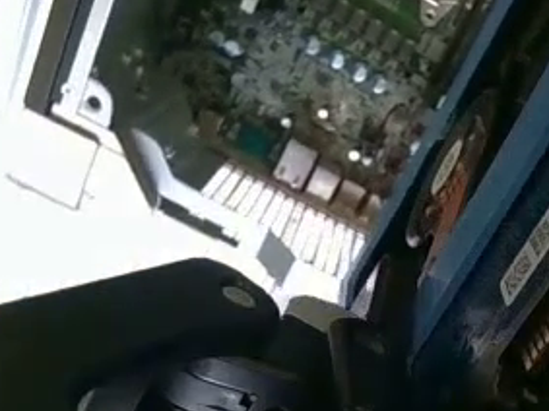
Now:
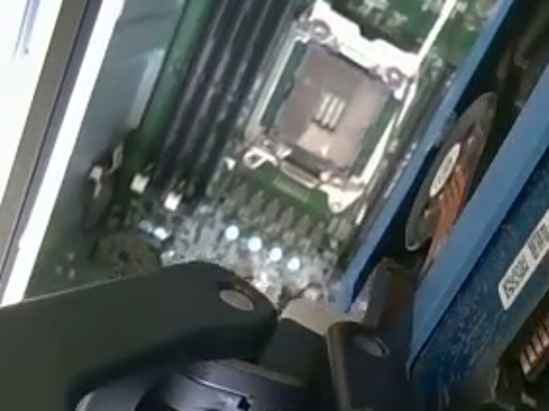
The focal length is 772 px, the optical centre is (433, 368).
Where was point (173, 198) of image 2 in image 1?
[250, 0]
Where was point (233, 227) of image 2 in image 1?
[314, 42]
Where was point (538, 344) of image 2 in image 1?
moved
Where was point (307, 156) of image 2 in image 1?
out of view
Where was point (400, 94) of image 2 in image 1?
out of view
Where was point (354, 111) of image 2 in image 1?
out of view
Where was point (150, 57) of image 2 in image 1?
out of view
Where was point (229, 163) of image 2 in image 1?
out of view
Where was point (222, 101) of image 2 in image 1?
out of view
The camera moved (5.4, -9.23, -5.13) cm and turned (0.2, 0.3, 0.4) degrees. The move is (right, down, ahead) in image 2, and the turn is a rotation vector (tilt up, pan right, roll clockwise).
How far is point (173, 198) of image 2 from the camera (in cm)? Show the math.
In image 1: (250, 0)
Lens distortion: small
With the camera's turn undone = (250, 0) rotated by (-0.2, -0.3, -0.4) degrees = (243, 4)
Parallax in y = 4 - 198 = -194 px
Pixels from centre = 4 - 368 = -364 px
Depth = (focal length * move down - pixels from centre * move ahead) / parallax = (772 * (-9.23) - (-364) * (-5.13)) / (-194) = (-7125.56 - 1867.32) / (-194) = -8992.88 / (-194) = 46.4 cm
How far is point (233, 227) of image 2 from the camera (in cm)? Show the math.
In image 1: (314, 42)
Lens distortion: small
With the camera's turn undone = (314, 42) rotated by (-0.2, -0.3, -0.4) degrees = (308, 46)
Parallax in y = 46 - 227 = -181 px
Pixels from centre = 46 - 368 = -322 px
Depth = (focal length * move down - pixels from centre * move ahead) / parallax = (772 * (-9.23) - (-322) * (-5.13)) / (-181) = (-7125.56 - 1651.86) / (-181) = -8777.42 / (-181) = 48.5 cm
